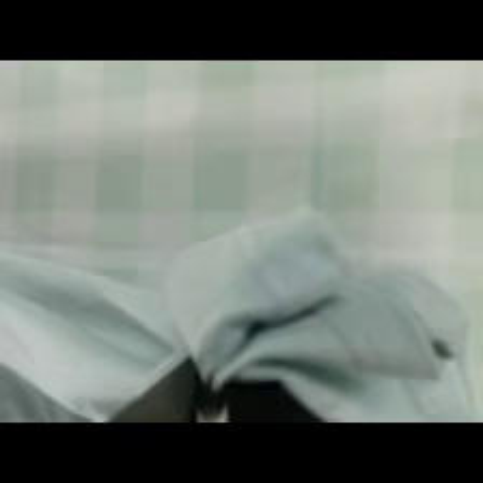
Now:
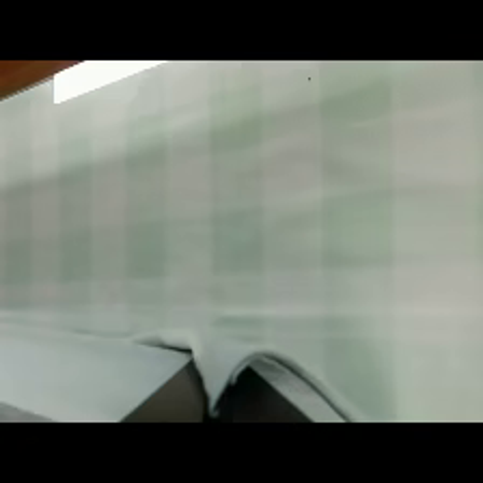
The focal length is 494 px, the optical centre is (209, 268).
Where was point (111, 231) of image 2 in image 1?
[171, 157]
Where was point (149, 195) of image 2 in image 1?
[227, 119]
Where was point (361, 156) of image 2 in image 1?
out of view
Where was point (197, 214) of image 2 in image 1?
[290, 145]
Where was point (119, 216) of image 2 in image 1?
[184, 141]
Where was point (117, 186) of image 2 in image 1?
[183, 106]
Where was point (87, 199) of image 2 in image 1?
[139, 118]
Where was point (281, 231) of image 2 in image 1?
[397, 170]
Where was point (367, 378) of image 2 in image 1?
out of view
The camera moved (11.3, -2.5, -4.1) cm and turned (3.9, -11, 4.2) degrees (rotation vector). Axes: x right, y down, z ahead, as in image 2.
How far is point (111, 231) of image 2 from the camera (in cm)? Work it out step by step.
Same point in image 1: (171, 157)
Lens distortion: small
Without the rotation = (171, 157) rotated by (-3.9, 11, -4.2) degrees = (259, 191)
Parallax in x = 259 - 111 = 148 px
Pixels from centre = 259 - 209 = 50 px
Depth = (focal length · move right - pixels from centre · move ahead) / parallax = (494 · 11.3 - 50 · (-4.1)) / 148 = (5582.2 - (-205)) / 148 = 5787.2 / 148 = 39.1 cm
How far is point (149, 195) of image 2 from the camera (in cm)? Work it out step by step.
Same point in image 1: (227, 119)
Lens distortion: small
Without the rotation = (227, 119) rotated by (-3.9, 11, -4.2) degrees = (313, 148)
Parallax in x = 313 - 149 = 164 px
Pixels from centre = 313 - 209 = 104 px
Depth = (focal length · move right - pixels from centre · move ahead) / parallax = (494 · 11.3 - 104 · (-4.1)) / 164 = (5582.2 - (-426.4)) / 164 = 6008.6 / 164 = 36.6 cm
